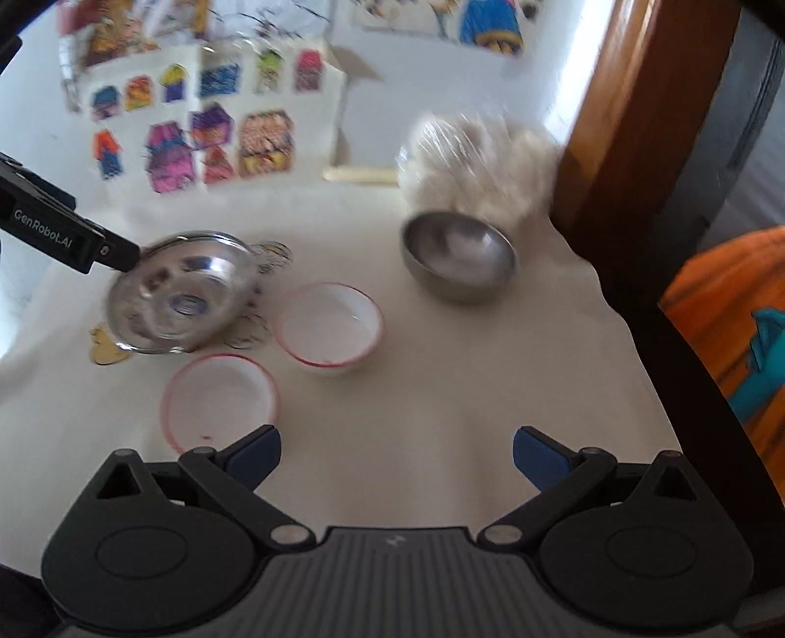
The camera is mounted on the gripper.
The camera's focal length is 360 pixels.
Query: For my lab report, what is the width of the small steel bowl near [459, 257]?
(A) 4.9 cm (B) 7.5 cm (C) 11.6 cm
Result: C
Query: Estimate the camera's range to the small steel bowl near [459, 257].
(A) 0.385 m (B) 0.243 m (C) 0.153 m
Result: A
